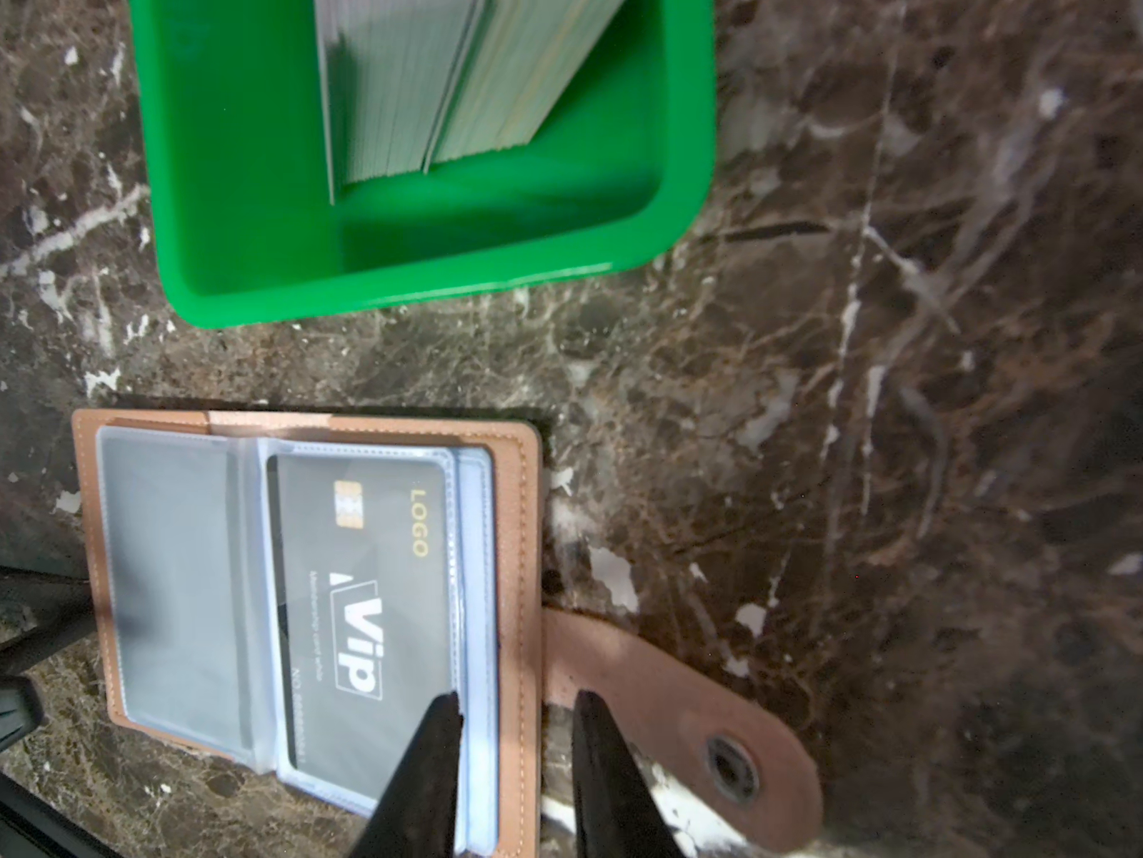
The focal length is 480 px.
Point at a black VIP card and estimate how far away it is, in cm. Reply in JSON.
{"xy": [362, 508], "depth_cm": 11.8}
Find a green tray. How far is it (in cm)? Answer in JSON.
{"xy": [576, 204], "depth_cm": 10.1}
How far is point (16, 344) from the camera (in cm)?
17.9
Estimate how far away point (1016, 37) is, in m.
0.07
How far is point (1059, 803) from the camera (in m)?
0.08
